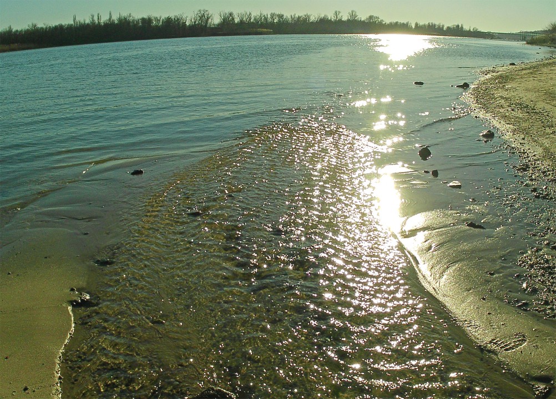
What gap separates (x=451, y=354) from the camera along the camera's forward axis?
12.0 ft

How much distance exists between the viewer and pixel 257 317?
421 cm

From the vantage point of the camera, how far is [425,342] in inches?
151

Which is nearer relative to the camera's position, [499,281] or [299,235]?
[499,281]

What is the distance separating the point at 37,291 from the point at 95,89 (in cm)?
1796

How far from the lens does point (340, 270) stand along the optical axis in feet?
16.2

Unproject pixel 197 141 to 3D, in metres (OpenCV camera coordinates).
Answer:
(-2.26, -1.62, 11.06)

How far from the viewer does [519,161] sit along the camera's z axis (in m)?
8.45

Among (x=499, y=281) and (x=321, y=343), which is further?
(x=499, y=281)

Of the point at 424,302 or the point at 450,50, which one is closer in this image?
the point at 424,302

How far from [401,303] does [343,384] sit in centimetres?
134

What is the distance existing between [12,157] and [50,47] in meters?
71.8

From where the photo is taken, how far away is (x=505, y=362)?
357cm

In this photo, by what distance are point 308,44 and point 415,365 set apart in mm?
55934

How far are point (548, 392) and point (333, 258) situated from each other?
258 centimetres

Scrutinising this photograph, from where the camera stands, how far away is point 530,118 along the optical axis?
11.8 meters

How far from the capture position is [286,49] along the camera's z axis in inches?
1781

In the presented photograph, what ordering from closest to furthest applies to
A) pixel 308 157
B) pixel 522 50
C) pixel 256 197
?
pixel 256 197
pixel 308 157
pixel 522 50

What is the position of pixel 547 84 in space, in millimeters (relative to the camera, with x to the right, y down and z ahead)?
(11257, -4811, 16516)

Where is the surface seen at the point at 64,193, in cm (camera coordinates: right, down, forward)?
(-425, -12, 788)

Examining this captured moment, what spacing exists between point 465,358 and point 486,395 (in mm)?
397

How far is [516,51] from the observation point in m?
46.1

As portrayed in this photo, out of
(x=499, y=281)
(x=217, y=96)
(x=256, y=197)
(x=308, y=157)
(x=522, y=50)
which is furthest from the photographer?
(x=522, y=50)
